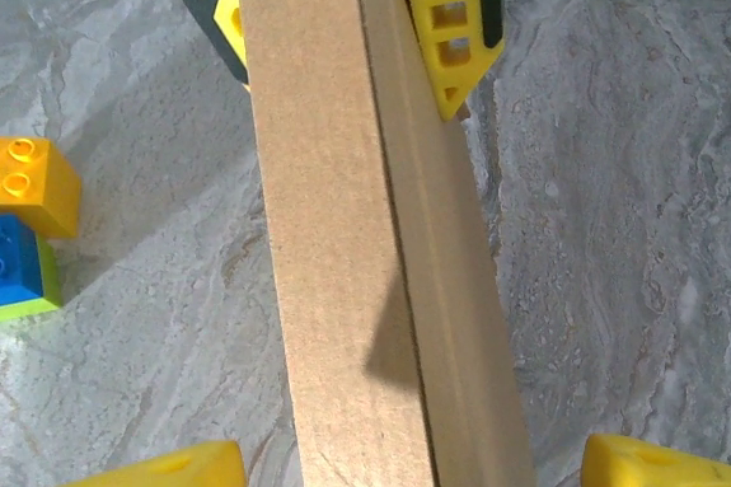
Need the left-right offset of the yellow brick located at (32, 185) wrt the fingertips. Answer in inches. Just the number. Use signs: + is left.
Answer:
6.2
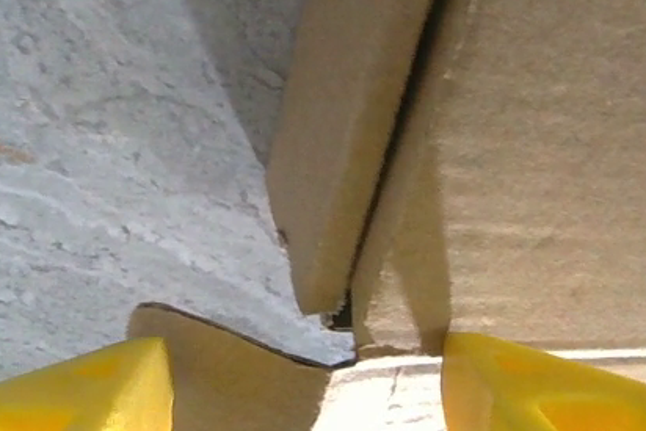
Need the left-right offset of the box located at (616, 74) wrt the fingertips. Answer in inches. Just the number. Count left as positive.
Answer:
-1.5
